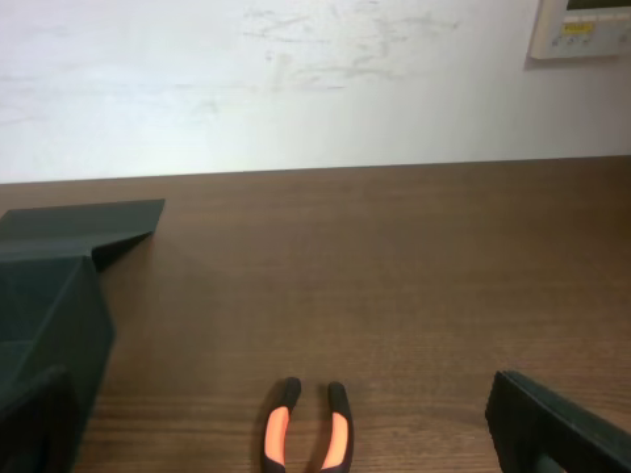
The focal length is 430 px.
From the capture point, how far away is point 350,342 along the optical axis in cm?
33.6

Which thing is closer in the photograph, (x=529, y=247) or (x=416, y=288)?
(x=416, y=288)

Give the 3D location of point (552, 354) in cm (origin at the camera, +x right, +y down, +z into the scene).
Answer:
(17.5, 8.7, 33.0)

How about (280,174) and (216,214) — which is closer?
(216,214)

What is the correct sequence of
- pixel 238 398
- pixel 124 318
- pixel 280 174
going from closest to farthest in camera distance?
1. pixel 238 398
2. pixel 124 318
3. pixel 280 174

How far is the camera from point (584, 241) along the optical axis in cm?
46.0

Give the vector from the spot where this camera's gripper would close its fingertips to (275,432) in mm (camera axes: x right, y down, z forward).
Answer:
(-16, 82, 156)

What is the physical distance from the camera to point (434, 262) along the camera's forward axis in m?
0.429

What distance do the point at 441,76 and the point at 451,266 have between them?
0.281 m

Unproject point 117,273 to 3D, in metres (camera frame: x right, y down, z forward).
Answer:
(-0.196, 0.037, 0.409)

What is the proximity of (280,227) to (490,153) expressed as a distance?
348 mm

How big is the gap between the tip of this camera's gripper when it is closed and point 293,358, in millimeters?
234

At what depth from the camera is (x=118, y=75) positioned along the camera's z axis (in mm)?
529

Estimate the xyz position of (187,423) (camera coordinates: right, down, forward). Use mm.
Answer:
(-84, 122, 272)

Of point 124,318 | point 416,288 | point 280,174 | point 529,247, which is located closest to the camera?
point 124,318

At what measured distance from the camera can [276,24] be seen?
1.697 ft

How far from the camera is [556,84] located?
1.932 feet

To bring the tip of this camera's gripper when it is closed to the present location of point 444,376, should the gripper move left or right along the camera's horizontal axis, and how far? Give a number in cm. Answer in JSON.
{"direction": "right", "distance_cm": 9.9}

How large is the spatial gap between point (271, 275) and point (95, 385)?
0.583 feet

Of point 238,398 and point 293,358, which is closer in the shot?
point 238,398

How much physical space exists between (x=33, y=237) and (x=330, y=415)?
0.399 meters

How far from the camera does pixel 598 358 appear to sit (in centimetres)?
32.7

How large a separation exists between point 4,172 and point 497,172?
0.703m

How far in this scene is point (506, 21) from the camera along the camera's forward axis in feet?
1.771

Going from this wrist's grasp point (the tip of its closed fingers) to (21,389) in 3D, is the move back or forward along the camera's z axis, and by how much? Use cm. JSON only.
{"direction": "back", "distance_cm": 2.0}

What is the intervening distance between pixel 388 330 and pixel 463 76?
1.266ft

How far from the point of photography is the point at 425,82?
571 mm
